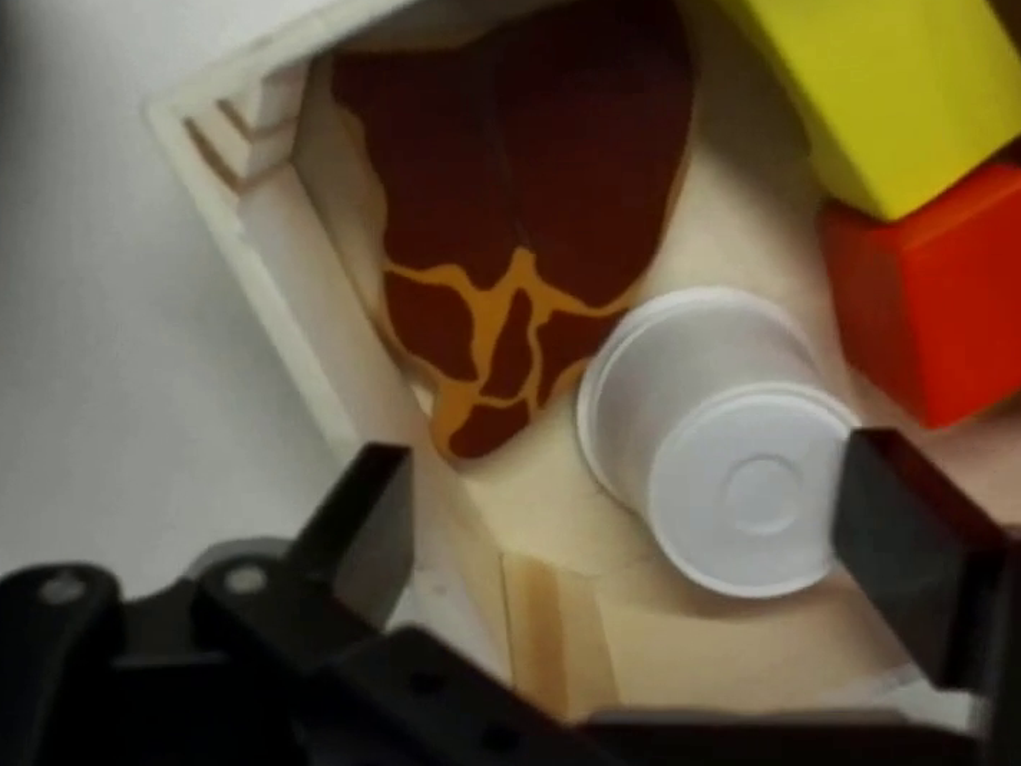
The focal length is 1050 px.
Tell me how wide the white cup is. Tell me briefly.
Edge to edge, the white cup spans 38 millimeters.
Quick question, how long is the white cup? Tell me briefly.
Judging from the image, the white cup is about 54 millimeters long.
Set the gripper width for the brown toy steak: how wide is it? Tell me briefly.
The breadth of the brown toy steak is about 52 millimeters.
